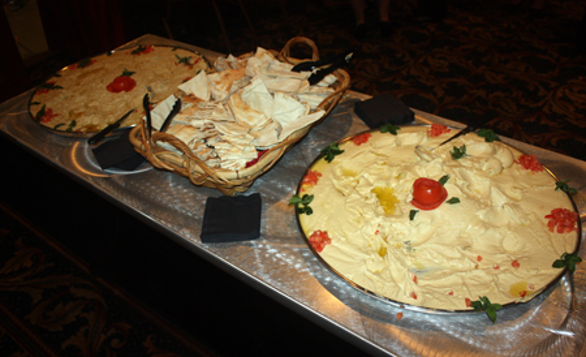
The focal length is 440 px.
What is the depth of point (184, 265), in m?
1.06
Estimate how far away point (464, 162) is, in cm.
83.9
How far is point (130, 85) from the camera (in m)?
1.21
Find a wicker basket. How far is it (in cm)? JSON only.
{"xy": [225, 175], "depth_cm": 81.9}
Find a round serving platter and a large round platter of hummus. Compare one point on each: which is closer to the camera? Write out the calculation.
Round serving platter: at (403, 302), depth ≈ 68.0 cm
Large round platter of hummus: at (436, 218), depth ≈ 75.9 cm
Depths: 68.0 < 75.9
Closer to the camera: round serving platter
